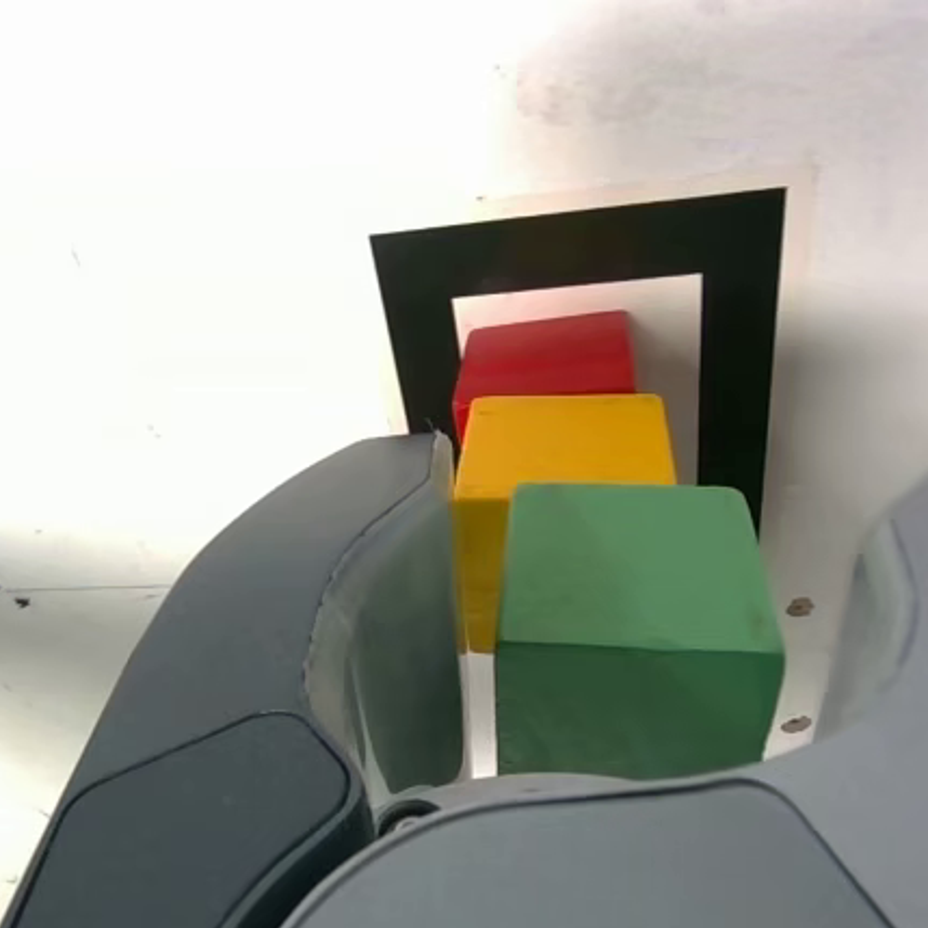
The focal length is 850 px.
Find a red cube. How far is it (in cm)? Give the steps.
Location: (561, 355)
Endpoints: (455, 389), (628, 340)
Span in the image = sqrt((628 - 455)^2 + (389 - 340)^2) = 180 px
True span: about 4.2 cm
Depth = focal length * true span / span in the image = 850 * 4.2 / 180 = 19.8 cm
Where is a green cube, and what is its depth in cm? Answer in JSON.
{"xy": [660, 686], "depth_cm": 10.8}
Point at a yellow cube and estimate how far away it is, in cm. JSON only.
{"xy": [522, 438], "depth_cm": 16.6}
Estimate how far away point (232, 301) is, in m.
0.222
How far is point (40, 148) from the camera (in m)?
0.204
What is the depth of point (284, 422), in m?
0.243
